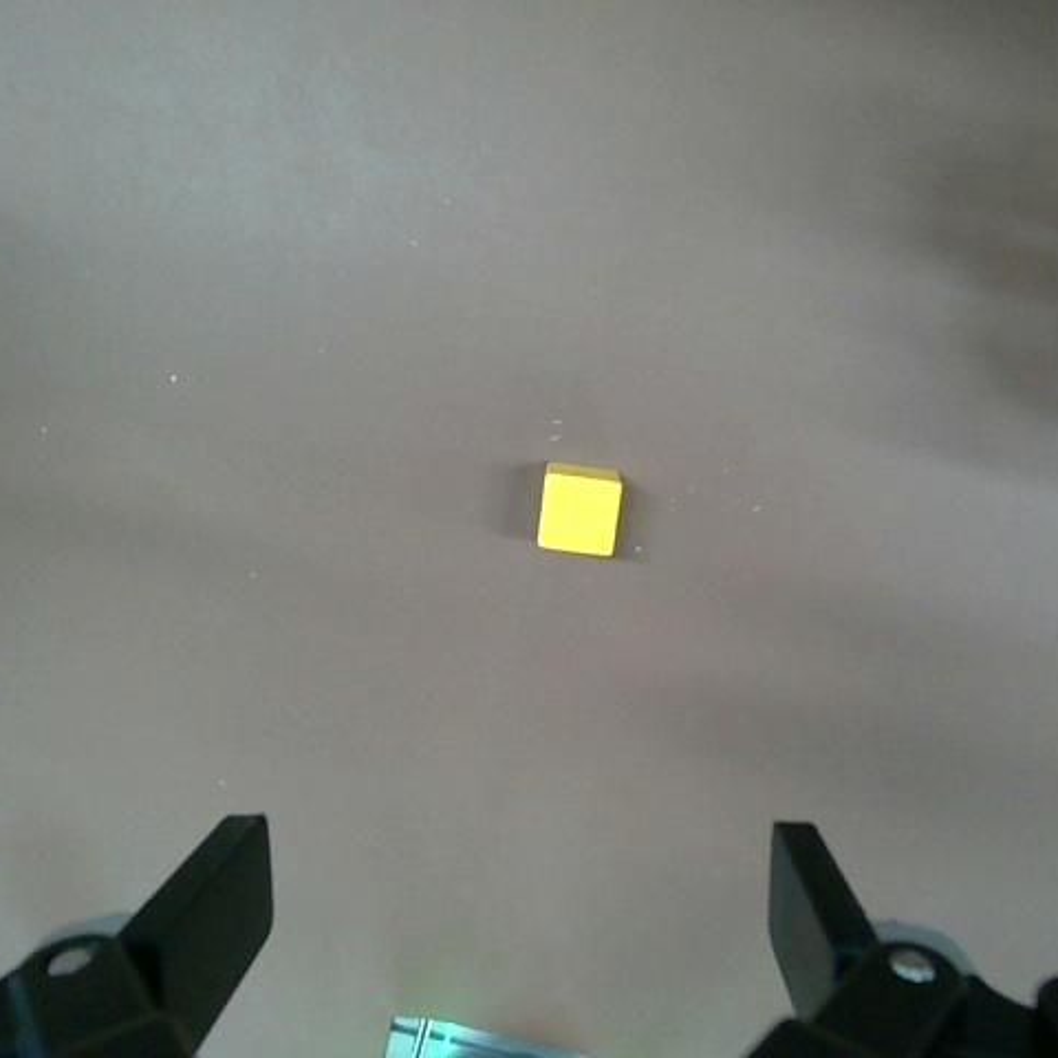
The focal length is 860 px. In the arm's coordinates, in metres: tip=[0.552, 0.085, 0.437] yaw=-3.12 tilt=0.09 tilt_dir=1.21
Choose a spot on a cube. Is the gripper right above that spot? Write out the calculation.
Cube: pixel (580, 510)
Spot straight below the gripper: (582, 505)
Gap right in the picture ≈ 0.000 m
Gap up in the picture ≈ -0.003 m
Picture right, in the arm's axes = (cos(yaw), sin(yaw)) = (cos(-3.12), sin(-3.12)) = (-1.000, -0.022)
Picture up, in the arm's axes = (-sin(yaw), cos(yaw)) = (0.022, -1.000)
Move = gap right * picture right + gap up * picture up = 0.000 * (-1.000, -0.022) + (-0.003) * (0.022, -1.000) = (0.000, 0.003) m
New position = tip + move = (0.552, 0.085) + (0.000, 0.003) = (0.552, 0.088) m
Length of the move = sqrt(0.000^2 + 0.003^2) = 0.003 m
Lined up (within 0.02 m)? 0.003 < 0.02, so yes
